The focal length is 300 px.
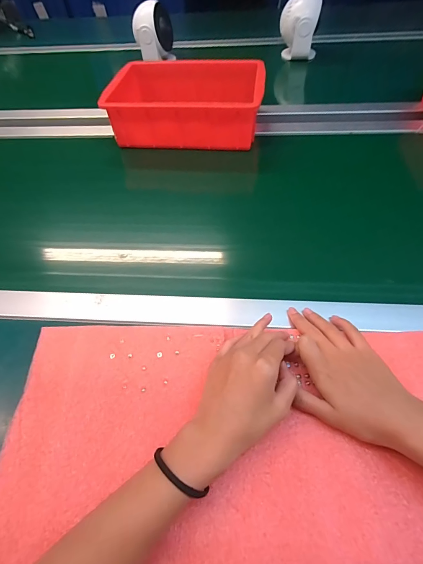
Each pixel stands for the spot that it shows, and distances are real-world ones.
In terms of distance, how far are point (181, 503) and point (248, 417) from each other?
0.274 ft

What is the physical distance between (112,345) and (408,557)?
0.319m

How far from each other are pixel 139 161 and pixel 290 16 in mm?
575

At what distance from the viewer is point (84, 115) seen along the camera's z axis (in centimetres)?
77.5

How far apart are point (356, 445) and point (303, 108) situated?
69.4 cm

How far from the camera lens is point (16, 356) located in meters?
0.362

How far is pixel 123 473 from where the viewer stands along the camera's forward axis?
0.273 metres

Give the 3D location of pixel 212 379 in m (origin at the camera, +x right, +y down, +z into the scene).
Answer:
(0.001, 0.091, 0.282)

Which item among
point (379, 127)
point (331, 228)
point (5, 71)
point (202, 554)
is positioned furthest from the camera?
point (5, 71)

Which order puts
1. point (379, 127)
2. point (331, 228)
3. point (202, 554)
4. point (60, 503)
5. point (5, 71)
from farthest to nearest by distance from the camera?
point (5, 71) > point (331, 228) > point (379, 127) > point (60, 503) > point (202, 554)

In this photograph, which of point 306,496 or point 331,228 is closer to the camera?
point 306,496

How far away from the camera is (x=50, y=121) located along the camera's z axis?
755mm

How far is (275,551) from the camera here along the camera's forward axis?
234mm

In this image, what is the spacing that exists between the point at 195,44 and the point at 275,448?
1.196 meters

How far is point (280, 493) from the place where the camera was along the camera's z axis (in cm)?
25.6

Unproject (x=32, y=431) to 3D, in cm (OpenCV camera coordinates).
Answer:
(-17.7, 14.7, 29.6)

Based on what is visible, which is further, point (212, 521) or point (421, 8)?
point (421, 8)

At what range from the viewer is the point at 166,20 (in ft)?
2.649

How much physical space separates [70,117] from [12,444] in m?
0.768

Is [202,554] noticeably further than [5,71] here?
No

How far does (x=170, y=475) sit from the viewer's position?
22.9 cm

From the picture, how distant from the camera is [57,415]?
30.3 centimetres

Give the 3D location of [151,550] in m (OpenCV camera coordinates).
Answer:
(-0.048, 0.214, 0.240)
